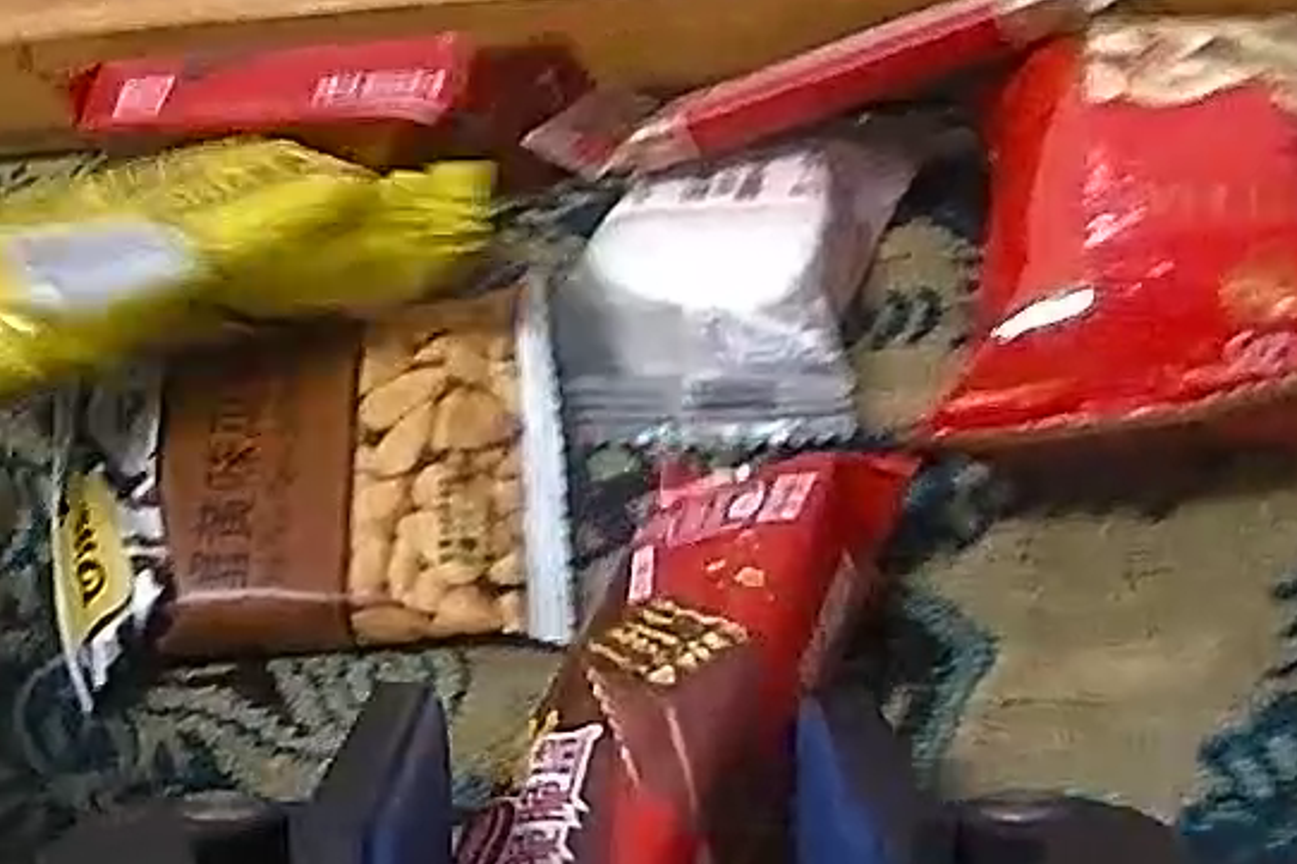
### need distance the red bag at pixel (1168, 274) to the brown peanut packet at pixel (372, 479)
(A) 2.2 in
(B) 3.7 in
B

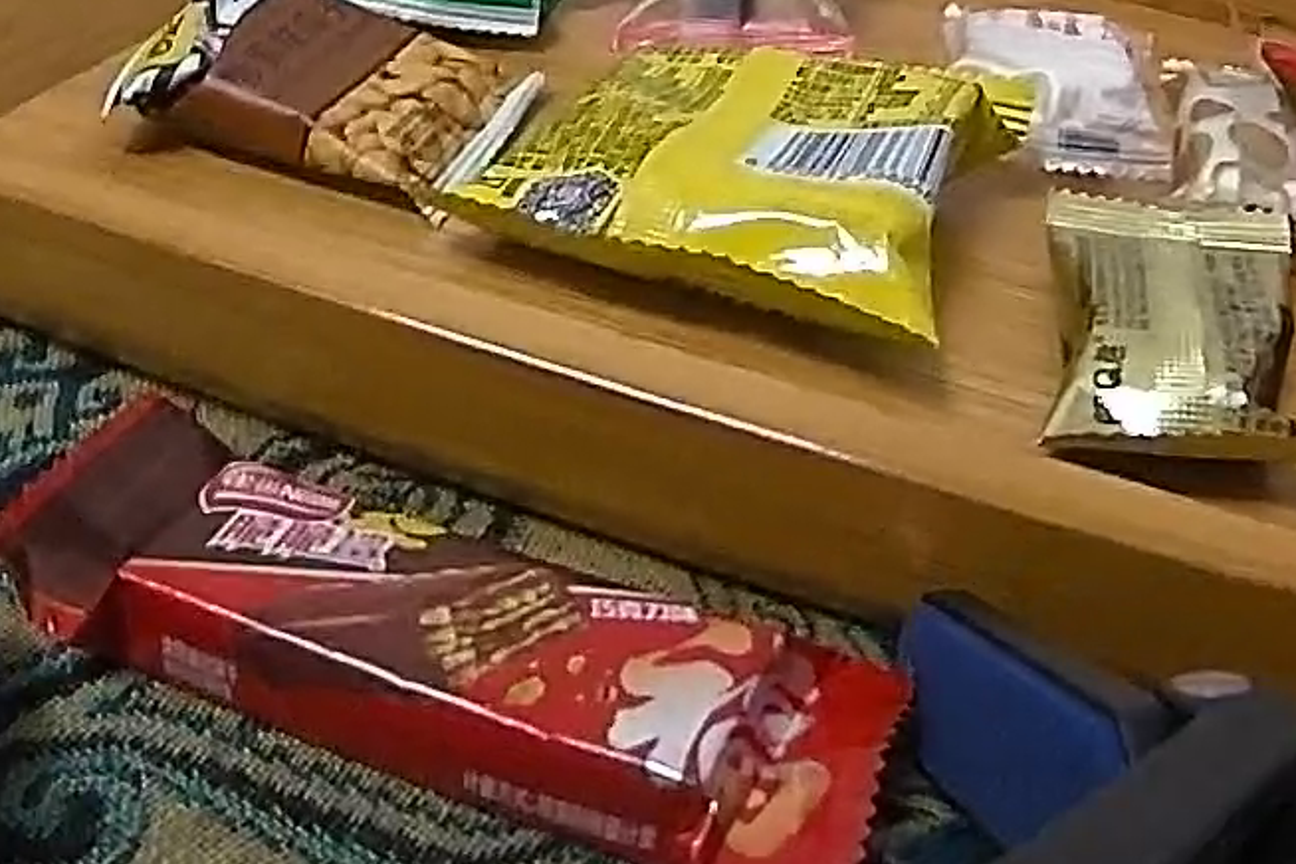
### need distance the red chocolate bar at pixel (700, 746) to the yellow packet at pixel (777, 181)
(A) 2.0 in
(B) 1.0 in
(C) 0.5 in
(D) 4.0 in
D

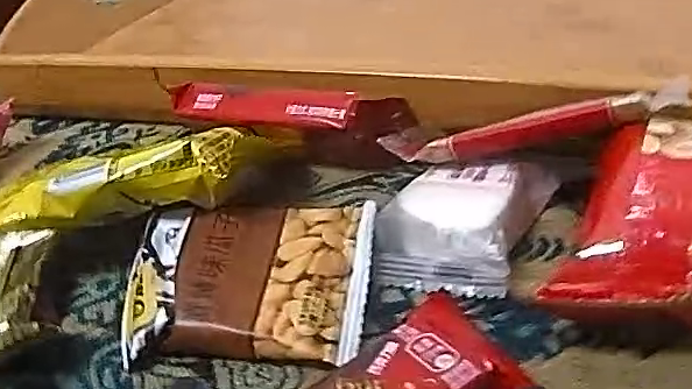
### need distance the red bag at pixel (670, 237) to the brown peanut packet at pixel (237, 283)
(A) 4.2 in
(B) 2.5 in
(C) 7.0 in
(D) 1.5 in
A

